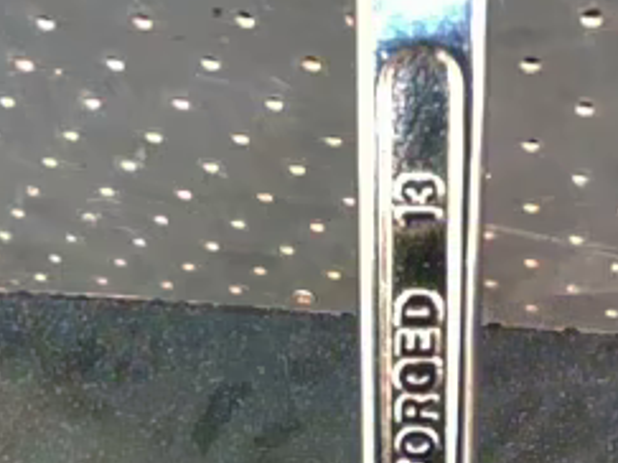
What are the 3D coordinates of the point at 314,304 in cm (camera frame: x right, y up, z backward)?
(0.2, -2.6, -29.3)

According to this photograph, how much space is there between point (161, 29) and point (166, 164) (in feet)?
0.170

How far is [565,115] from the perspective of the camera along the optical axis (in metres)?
0.195

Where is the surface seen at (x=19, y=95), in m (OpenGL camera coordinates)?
(-0.078, 0.037, -0.236)

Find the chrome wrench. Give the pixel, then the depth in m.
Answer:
[418, 321], 0.078 m

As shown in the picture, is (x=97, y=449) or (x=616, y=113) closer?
(x=616, y=113)

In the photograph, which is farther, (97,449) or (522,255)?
(97,449)

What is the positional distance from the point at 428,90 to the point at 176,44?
0.145 m

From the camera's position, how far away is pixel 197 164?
0.243m

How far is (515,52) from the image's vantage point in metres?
0.184

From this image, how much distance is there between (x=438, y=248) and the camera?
2.97 inches

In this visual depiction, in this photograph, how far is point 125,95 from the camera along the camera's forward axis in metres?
0.226

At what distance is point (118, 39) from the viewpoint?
0.688 ft

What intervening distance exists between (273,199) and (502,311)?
86 mm

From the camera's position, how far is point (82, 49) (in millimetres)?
216

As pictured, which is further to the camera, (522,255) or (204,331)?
(204,331)

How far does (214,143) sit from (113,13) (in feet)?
0.151

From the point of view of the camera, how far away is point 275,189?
245mm
